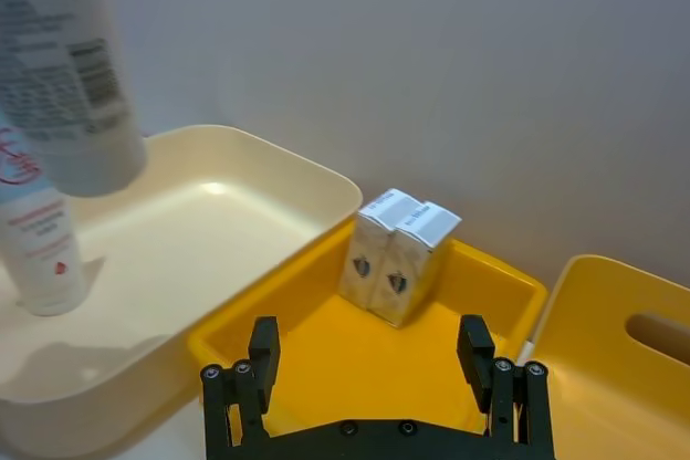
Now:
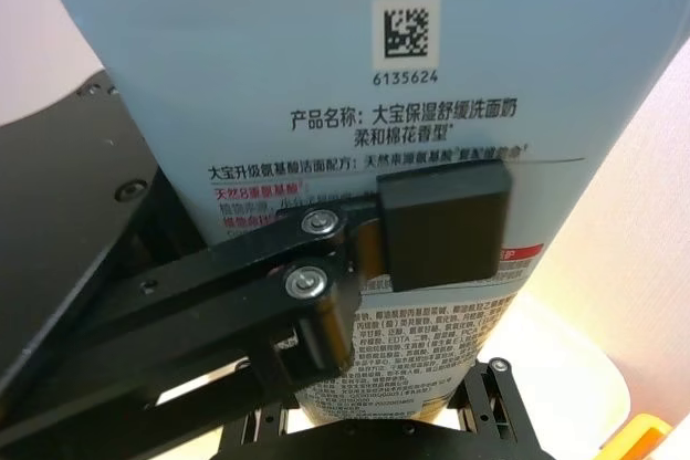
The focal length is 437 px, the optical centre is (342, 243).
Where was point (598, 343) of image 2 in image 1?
[343, 171]
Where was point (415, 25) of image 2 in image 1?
out of view
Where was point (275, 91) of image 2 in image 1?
out of view
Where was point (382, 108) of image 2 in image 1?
out of view
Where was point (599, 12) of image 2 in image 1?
out of view
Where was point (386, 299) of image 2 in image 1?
out of view
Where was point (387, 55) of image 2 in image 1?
out of view
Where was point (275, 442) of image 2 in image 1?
on the gripper
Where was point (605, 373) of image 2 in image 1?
[349, 190]
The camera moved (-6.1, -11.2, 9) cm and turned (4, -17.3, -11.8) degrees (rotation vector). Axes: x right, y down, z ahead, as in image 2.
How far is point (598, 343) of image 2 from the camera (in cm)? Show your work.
Same point in image 1: (343, 171)
Lens distortion: small
Corrected for the turn = (343, 171) rotated by (-4, 17.3, 11.8) degrees = (490, 215)
Disparity in y = 215 - 343 = -128 px
Pixels from centre = 215 - 243 = -28 px
Depth = (focal length × move down - pixels from centre × move ahead) / disparity = (437 × (-11.2) - (-28) × 9) / (-128) = (-4894.4 - (-252)) / (-128) = -4642.4 / (-128) = 36.3 cm
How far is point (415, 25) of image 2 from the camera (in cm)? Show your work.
Same point in image 1: out of view, so can't triangulate
Depth by eye ≈ 5.2 cm
